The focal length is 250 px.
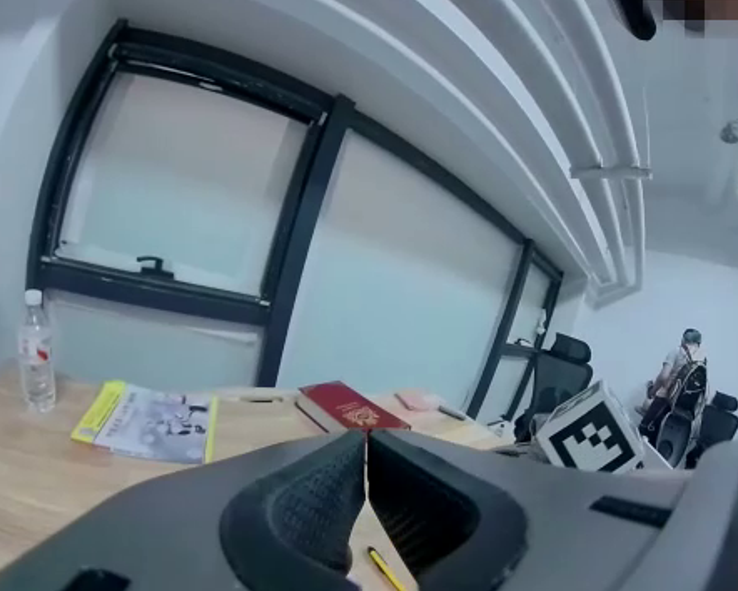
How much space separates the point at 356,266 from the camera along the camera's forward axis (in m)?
1.16

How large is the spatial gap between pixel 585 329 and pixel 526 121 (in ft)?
9.07

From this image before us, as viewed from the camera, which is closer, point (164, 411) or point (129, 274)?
point (164, 411)

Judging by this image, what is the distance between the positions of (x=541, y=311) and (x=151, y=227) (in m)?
3.12

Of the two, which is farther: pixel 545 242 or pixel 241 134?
pixel 545 242

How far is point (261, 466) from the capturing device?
0.228 ft

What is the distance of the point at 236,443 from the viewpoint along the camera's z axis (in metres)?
0.43

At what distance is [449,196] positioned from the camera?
4.491ft

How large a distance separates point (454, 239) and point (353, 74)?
1.02m

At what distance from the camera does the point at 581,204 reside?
143.0 centimetres

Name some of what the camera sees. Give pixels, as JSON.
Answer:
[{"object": "yellow pen", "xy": [388, 575]}]

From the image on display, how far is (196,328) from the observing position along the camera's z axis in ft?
2.75

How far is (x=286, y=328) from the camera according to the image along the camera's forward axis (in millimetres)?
946

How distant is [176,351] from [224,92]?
97.6cm

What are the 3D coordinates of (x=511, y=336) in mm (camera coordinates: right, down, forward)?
(1303, 366, 2106)

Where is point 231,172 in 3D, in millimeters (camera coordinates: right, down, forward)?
(-499, -453, 802)

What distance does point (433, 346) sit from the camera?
5.077ft
